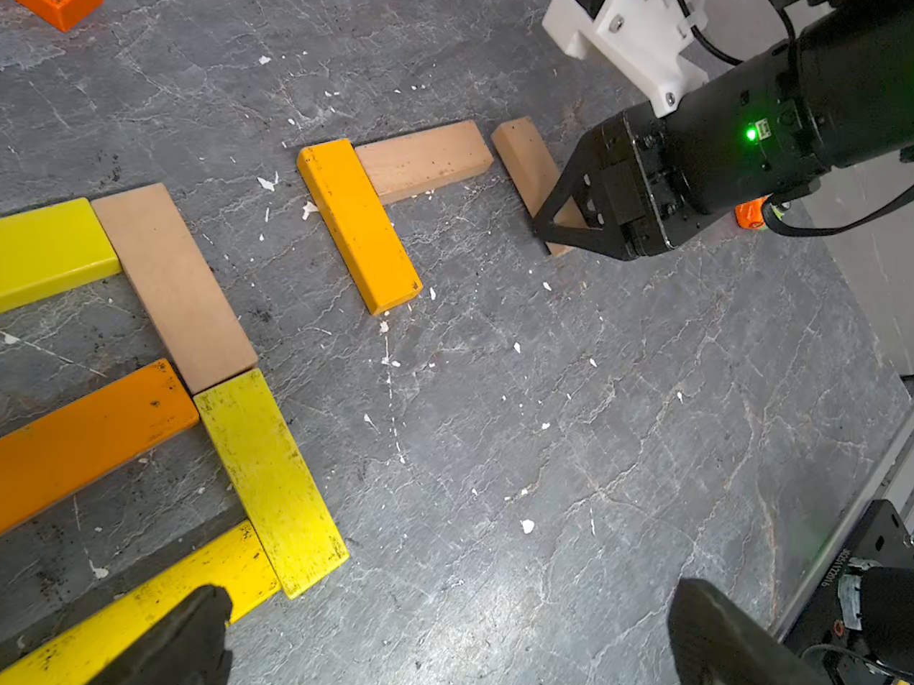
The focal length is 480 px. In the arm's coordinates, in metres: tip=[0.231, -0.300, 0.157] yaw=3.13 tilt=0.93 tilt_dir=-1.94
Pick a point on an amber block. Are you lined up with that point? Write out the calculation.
Amber block: pixel (358, 226)
Where the gripper would land if lowered straight down: (323, 585)
Offset right in the image ~ 0.001 m
Offset up in the image ~ 0.162 m
Image right, in the arm's axes = (cos(yaw), sin(yaw)) = (cos(3.13), sin(3.13)) = (-1.000, 0.012)
Image up, in the arm's axes = (-sin(yaw), cos(yaw)) = (-0.012, -1.000)
Move = offset right * image right + offset up * image up = 0.001 * (-1.000, 0.012) + 0.162 * (-0.012, -1.000) = (-0.003, -0.162) m
New position = tip + move = (0.231, -0.300) + (-0.003, -0.162) = (0.228, -0.462) m
Distance to move = sqrt((-0.003)**2 + (-0.162)**2) = 0.162 m
Lined up (within 0.02 m)? 0.162 >= 0.02, so no
